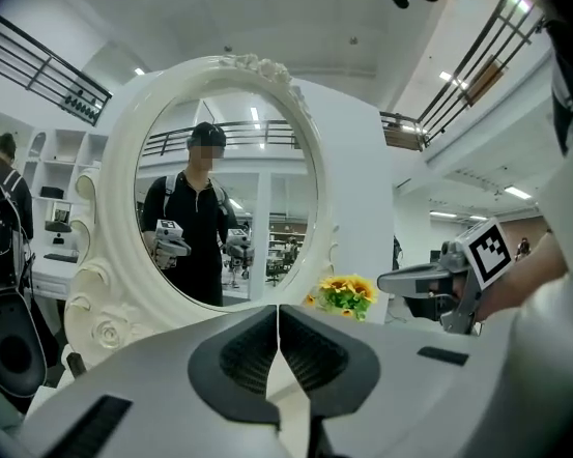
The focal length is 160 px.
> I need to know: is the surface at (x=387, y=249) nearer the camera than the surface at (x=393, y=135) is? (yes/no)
Yes
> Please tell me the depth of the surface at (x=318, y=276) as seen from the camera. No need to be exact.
17 inches
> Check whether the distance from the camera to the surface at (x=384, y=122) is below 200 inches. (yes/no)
Yes
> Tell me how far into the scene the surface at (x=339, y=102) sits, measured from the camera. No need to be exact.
34 inches
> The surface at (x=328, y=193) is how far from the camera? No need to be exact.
18 inches
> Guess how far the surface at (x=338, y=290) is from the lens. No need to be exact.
16 inches
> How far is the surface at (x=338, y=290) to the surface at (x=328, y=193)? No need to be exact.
11 inches
